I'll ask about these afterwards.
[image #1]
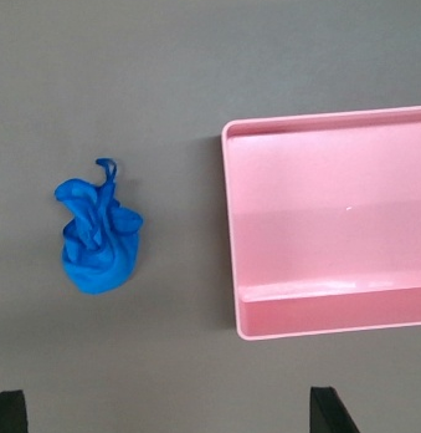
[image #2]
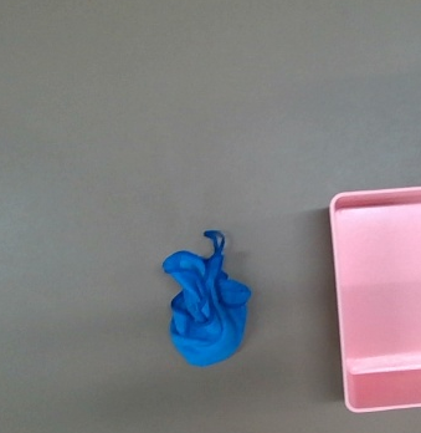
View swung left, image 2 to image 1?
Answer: No.
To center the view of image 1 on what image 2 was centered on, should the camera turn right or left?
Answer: Left.
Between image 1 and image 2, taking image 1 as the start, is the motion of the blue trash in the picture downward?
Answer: Yes.
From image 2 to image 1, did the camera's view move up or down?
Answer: Down.
